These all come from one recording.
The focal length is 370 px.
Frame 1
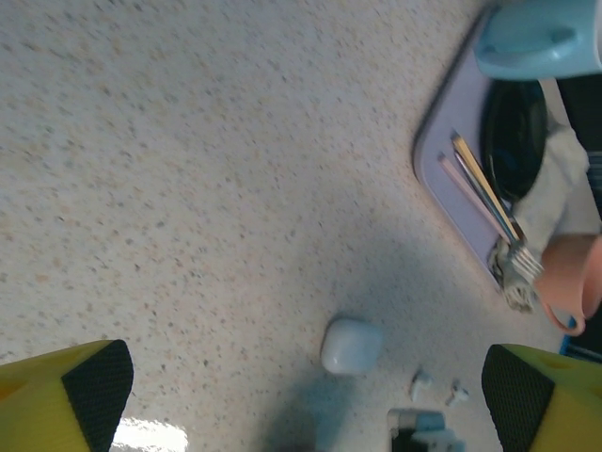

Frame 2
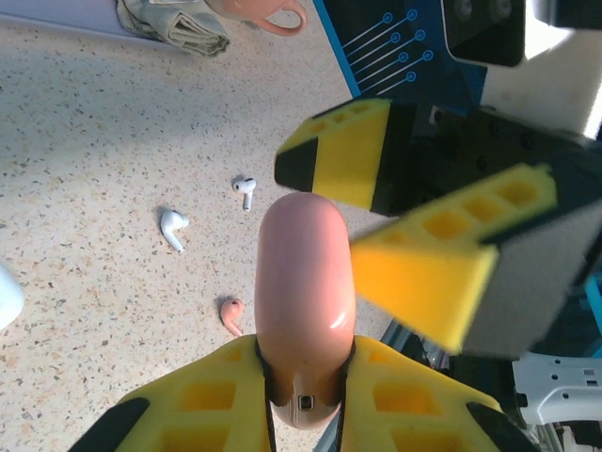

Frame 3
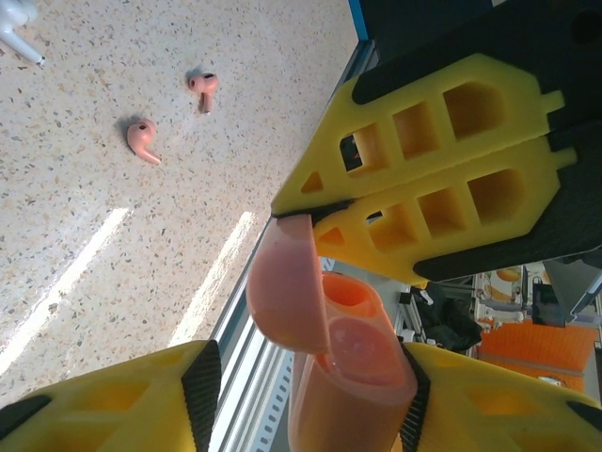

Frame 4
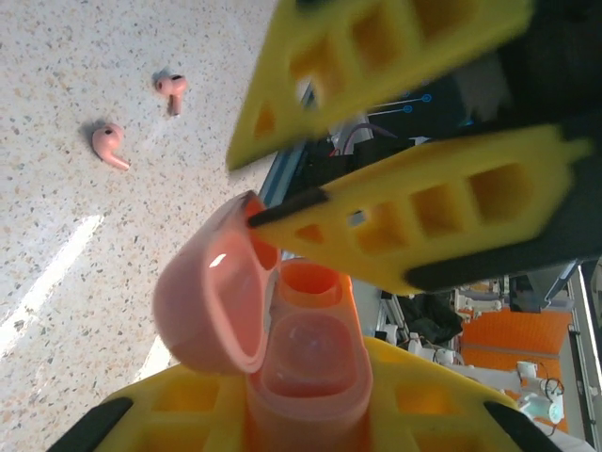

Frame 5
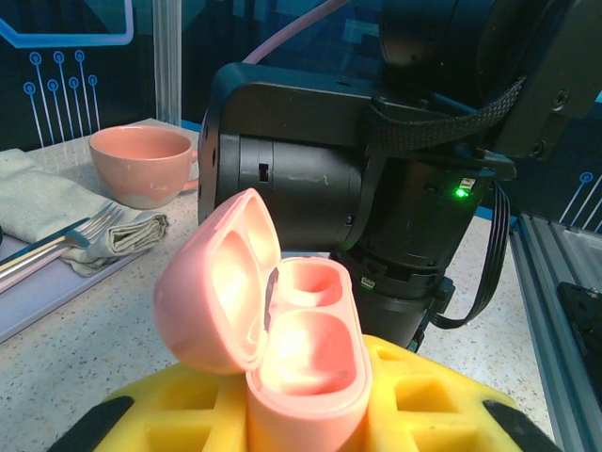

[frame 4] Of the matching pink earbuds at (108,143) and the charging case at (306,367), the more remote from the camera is the matching pink earbuds.
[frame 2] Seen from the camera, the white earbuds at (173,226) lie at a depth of 11 in.
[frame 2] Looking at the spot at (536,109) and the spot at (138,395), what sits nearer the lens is the spot at (138,395).
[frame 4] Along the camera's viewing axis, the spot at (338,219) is 3 in out.
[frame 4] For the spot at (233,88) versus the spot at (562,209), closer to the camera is the spot at (562,209).
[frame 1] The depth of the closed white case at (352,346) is 12 in.
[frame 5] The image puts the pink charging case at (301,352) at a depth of 3 in.
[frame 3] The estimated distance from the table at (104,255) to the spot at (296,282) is 8 in.
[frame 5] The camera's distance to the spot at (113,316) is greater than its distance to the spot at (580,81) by 8 in.
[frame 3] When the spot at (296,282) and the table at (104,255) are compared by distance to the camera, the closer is the spot at (296,282).
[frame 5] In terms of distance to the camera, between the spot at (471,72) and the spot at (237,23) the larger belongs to the spot at (237,23).
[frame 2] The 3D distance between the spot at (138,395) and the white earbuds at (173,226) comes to 9 in.
